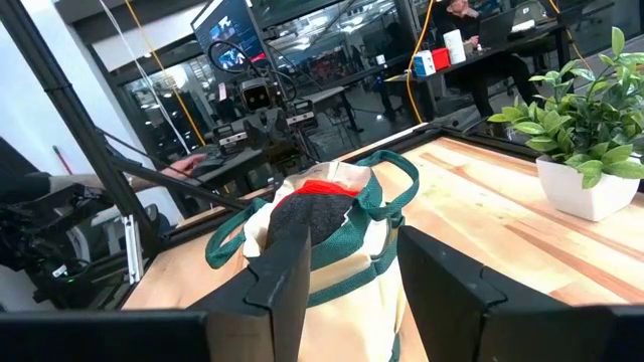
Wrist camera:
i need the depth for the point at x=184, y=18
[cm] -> Measured from the camera, the point at x=184, y=18 is 328 centimetres away.
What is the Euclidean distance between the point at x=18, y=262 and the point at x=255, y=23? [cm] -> The estimated distance from the point at x=255, y=23 to the point at x=18, y=262 is 118 centimetres.
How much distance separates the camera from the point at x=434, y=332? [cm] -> The depth of the point at x=434, y=332 is 8 centimetres.
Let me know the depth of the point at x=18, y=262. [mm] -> In camera coordinates, the point at x=18, y=262 has a depth of 728 millimetres.
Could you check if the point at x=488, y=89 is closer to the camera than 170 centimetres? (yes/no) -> No
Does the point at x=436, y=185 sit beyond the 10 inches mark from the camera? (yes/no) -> Yes
